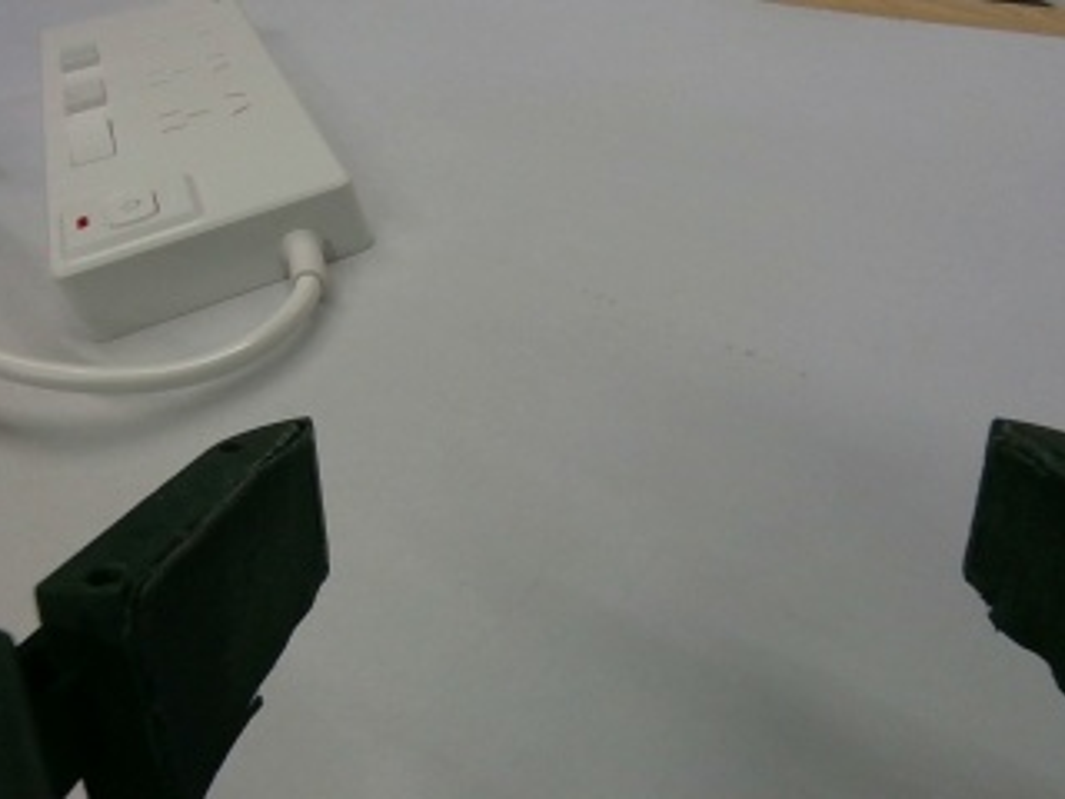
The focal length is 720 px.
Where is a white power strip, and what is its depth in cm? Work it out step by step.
Position in the image: (188, 148)
Opposite edges: (46, 197), (304, 107)
Size in the image = sqrt((304 - 46)^2 + (197 - 107)^2) = 273 px
Physical size ≈ 8.4 cm
Distance from the camera = focal length * physical size / size in the image = 720 * 8.4 / 273 = 22.2 cm
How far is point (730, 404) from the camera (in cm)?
17.8
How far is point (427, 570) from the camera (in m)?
0.152
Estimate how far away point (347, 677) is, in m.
0.137
